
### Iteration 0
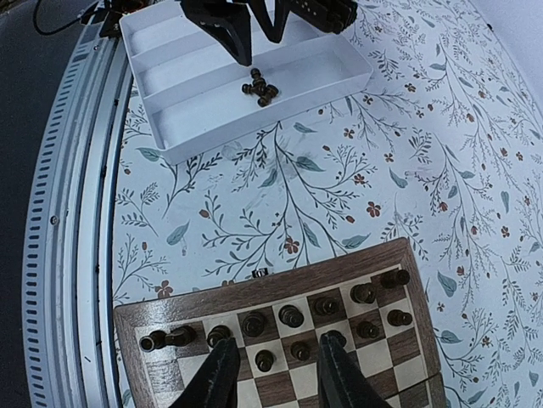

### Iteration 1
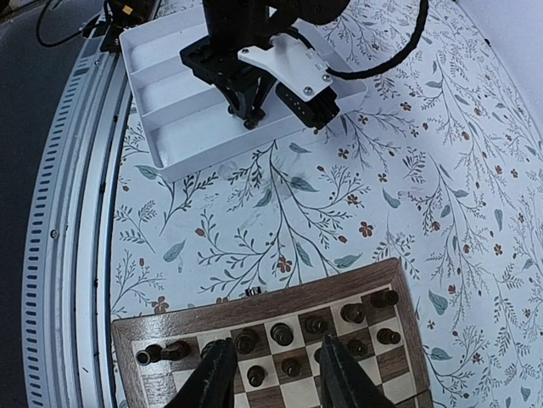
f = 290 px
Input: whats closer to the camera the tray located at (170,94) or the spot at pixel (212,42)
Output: spot at pixel (212,42)
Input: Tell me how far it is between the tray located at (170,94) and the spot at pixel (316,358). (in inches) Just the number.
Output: 13.7
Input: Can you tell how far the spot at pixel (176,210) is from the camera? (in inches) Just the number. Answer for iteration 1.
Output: 11.6
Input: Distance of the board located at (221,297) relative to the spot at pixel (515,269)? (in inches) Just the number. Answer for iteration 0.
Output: 14.3
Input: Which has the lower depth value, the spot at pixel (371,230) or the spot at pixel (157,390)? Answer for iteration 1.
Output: spot at pixel (157,390)
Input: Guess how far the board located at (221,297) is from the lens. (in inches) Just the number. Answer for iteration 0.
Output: 9.3
